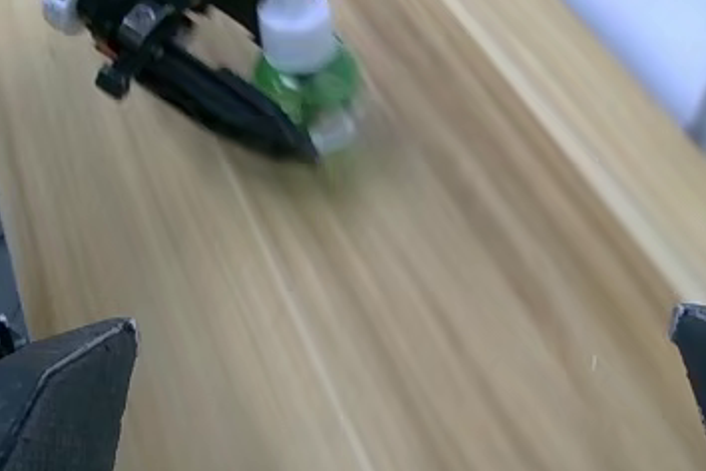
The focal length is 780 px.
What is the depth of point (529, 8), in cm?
37.6
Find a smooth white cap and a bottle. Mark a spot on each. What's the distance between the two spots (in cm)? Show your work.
Smooth white cap: at (296, 18), depth ~ 28.8 cm
Bottle: at (310, 70), depth ~ 30.1 cm
Offset across the image ~ 1.7 cm
Depth offset = 30.1 - 28.8 = 1.3 cm
Total distance = sqrt(offset across the image**2 + depth offset**2) = sqrt(1.7**2 + 1.3**2) = 2.1 cm
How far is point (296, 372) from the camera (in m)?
0.277
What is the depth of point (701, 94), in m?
0.335
